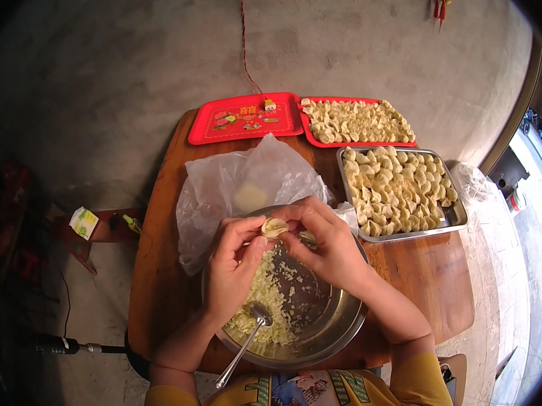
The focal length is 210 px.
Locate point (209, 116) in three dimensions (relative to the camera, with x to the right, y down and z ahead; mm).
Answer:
(-225, -320, 696)

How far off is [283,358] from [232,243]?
25.8 centimetres

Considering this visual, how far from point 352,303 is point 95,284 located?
63.26 inches

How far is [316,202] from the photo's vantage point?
0.240 metres

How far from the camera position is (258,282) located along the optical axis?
379 mm

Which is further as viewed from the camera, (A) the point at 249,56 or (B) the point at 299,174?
(A) the point at 249,56

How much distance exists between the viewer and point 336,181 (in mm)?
512

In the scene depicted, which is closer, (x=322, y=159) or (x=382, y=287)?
(x=382, y=287)

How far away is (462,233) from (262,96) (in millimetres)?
1575

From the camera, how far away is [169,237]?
45.7cm

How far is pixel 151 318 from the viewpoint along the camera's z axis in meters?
0.354

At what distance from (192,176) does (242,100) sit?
41.6 cm

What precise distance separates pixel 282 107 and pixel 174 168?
0.423m

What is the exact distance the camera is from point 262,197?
467 millimetres

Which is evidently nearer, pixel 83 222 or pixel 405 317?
pixel 405 317

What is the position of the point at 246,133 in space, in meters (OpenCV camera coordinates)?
(-0.076, -0.216, 0.623)

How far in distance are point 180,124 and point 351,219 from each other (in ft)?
2.275

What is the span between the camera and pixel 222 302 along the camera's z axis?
0.708ft

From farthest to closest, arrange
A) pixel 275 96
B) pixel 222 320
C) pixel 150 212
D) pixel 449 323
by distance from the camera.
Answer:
pixel 275 96 → pixel 150 212 → pixel 449 323 → pixel 222 320

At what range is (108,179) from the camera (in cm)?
106.9

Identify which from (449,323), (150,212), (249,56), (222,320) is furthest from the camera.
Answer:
(249,56)

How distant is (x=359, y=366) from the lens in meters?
0.276

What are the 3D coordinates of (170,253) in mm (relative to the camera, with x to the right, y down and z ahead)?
(-234, 118, 436)
